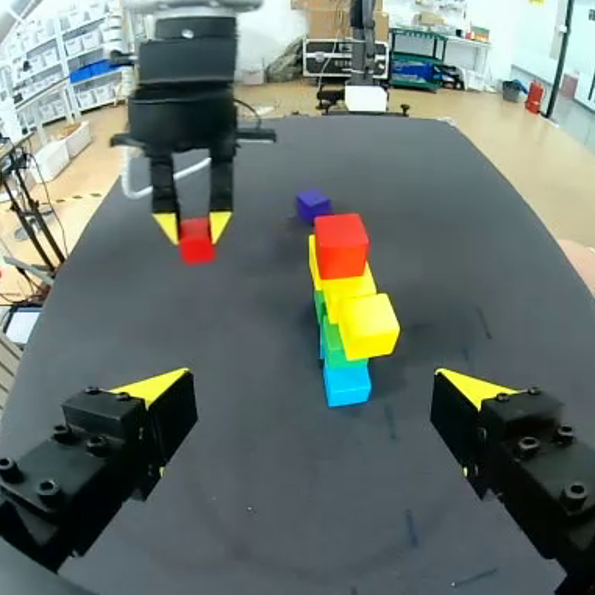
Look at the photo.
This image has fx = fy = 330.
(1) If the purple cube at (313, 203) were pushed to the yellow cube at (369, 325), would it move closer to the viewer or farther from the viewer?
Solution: closer
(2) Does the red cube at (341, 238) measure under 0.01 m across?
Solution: no
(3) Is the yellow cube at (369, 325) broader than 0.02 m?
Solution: yes
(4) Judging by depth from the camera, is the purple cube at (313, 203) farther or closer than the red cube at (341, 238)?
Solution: farther
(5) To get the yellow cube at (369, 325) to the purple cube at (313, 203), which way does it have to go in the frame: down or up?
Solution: up
